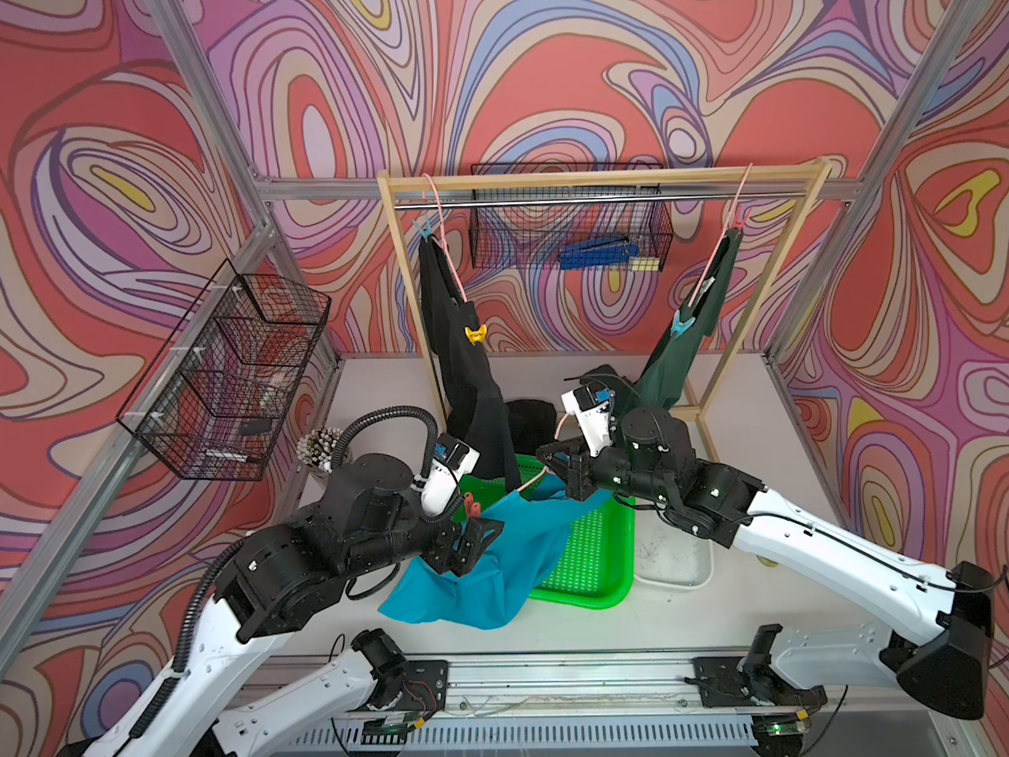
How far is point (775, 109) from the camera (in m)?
0.825
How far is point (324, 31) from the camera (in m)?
0.742
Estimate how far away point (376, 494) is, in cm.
41.7
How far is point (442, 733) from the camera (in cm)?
71.4
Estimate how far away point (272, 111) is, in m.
0.817
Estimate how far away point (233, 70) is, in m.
0.769
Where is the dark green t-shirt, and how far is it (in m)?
(658, 384), 0.672 m
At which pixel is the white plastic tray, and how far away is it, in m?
(667, 554), 0.893 m
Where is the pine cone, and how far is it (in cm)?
(307, 446), 82.4 cm
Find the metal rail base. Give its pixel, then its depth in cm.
(532, 706), 74.3 cm
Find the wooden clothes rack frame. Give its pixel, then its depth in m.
(390, 182), 0.606 m
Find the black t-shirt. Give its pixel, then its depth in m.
(482, 432), 0.681 m
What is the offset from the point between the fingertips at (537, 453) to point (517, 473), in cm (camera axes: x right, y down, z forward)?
-3.2, 3.9, 6.6
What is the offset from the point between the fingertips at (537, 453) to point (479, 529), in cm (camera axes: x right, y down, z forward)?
-6.6, 6.4, -16.9
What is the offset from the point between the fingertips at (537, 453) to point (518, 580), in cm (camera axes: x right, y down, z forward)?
-3.1, 22.0, 8.4
